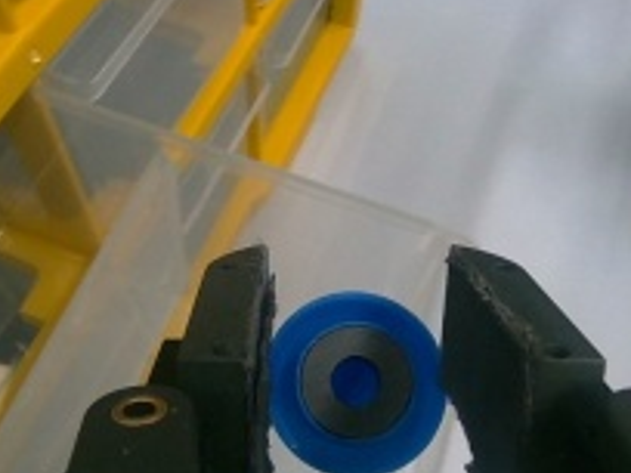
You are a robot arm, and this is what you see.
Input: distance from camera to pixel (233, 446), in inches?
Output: Close to 3.0in.
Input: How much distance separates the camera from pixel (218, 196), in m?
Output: Its depth is about 0.164m.
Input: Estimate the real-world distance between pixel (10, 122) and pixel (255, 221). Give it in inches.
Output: approx 2.7in
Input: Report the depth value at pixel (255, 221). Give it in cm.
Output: Somewhere near 16.8cm.
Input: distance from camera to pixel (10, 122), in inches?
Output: 6.8in or so.
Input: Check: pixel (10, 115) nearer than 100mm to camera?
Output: No.
